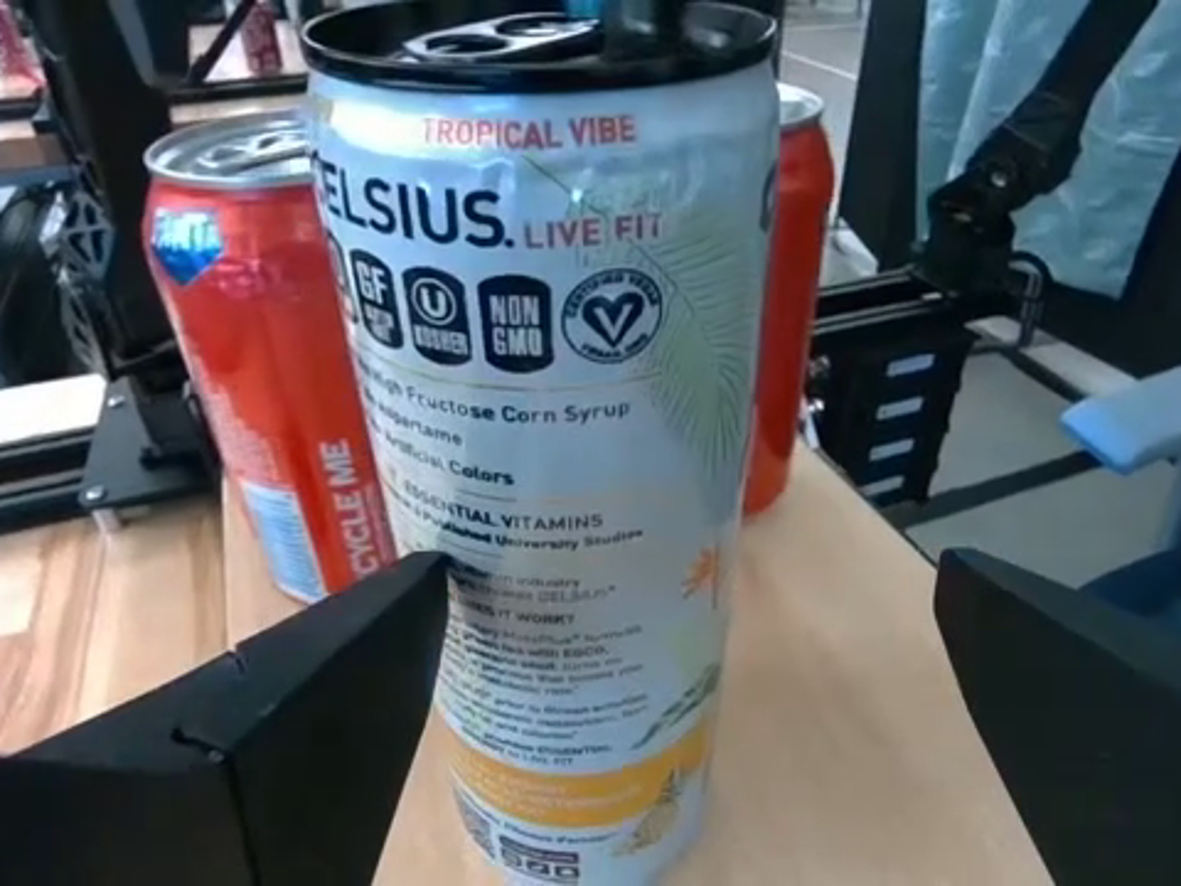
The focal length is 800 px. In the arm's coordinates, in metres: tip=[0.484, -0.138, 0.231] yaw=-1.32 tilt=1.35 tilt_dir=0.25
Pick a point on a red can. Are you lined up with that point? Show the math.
Red can: at (805, 180)
Spot straight below the gripper: (701, 589)
Error right in the image ≈ 0.035 m
Error up in the image ≈ 0.119 m
Image right, in the arm's axes = (cos(yaw), sin(yaw)) = (cos(-1.32), sin(-1.32)) = (0.248, -0.969)
Image up, in the arm's axes = (-sin(yaw), cos(yaw)) = (0.969, 0.248)
Move = error right × image right + error up × image up = 0.035 × (0.248, -0.969) + 0.119 × (0.969, 0.248) = (0.124, -0.004) m
New position = tip + move = (0.484, -0.138) + (0.124, -0.004) = (0.608, -0.142) m
Length of the move = √(0.124² + (-0.004)²) = 0.124 m
Lined up (within 0.02 m)? 0.124 ≥ 0.02, so no
